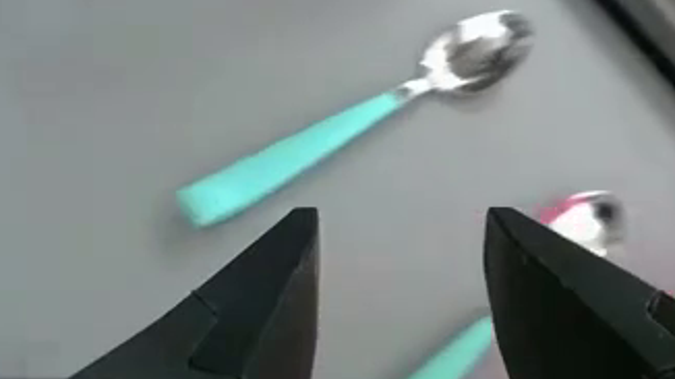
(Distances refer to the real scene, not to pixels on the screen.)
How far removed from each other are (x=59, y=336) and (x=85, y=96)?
0.346 feet

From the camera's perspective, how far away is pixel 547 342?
0.09 meters

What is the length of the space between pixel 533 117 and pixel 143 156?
0.19m

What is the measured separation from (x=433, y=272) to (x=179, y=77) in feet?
0.48

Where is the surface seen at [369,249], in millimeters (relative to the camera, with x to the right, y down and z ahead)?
(14, 26, 299)

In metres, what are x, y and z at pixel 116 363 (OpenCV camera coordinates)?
(-0.019, 0.015, 0.061)

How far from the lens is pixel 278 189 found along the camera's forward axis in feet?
0.98

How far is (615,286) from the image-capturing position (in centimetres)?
7.9

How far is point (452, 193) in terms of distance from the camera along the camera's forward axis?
12.44 inches

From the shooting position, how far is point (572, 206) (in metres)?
0.30

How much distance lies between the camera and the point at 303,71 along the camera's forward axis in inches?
12.86

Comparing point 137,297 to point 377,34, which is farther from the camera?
point 377,34

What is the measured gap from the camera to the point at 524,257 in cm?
9.1

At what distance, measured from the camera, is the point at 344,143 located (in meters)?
0.31

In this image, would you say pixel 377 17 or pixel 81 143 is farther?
pixel 377 17

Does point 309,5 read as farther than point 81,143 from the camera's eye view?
Yes

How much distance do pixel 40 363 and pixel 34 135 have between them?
96 mm

